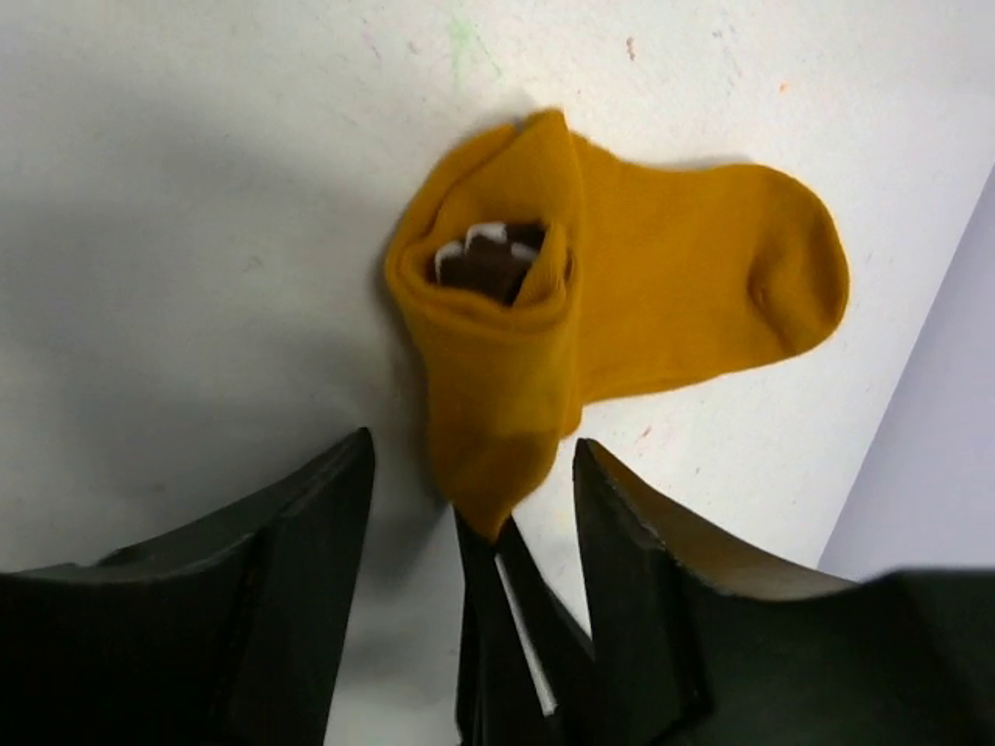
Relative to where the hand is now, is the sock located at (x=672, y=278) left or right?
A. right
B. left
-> A
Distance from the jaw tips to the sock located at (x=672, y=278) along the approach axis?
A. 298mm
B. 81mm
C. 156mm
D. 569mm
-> B
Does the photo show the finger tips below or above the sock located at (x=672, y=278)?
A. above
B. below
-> B
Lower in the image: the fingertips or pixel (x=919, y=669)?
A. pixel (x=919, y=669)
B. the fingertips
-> A
